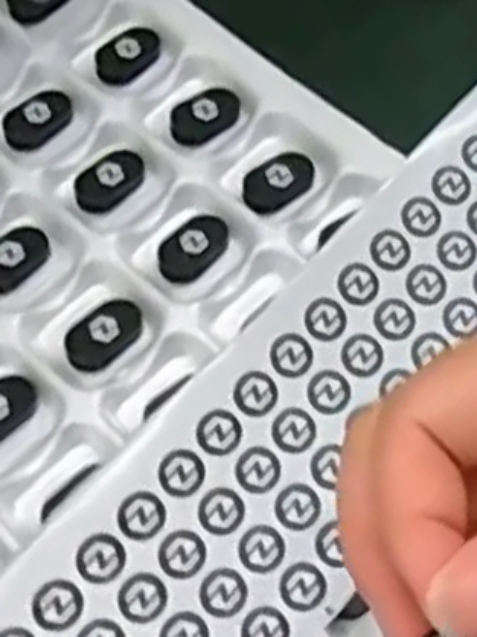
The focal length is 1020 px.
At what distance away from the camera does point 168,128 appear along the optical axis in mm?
393

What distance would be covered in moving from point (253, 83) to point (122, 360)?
0.123m

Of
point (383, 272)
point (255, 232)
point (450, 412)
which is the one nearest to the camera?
point (450, 412)

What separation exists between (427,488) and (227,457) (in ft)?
0.426

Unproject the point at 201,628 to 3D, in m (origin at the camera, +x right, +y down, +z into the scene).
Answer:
(-0.010, 0.090, 0.297)

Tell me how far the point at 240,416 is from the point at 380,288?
0.063m

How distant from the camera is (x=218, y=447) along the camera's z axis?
0.310 meters

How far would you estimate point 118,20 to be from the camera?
0.418 m

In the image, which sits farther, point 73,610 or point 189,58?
point 189,58

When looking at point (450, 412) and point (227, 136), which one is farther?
point (227, 136)

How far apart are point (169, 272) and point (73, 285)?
0.034m

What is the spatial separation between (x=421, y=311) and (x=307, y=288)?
39mm

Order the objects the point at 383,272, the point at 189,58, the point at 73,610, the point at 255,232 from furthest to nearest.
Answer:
1. the point at 189,58
2. the point at 255,232
3. the point at 383,272
4. the point at 73,610

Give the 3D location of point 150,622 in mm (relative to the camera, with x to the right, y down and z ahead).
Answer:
(-25, 87, 296)

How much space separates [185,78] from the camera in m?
0.407

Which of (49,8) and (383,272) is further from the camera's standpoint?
(49,8)

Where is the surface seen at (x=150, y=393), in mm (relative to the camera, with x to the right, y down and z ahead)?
(-30, 26, 349)

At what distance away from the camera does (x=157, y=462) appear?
305mm

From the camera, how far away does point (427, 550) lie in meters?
0.181

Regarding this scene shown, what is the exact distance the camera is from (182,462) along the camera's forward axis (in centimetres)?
30.7

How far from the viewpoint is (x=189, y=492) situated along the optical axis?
0.305 meters

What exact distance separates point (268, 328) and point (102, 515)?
2.97 inches

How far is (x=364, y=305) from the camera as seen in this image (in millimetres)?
327
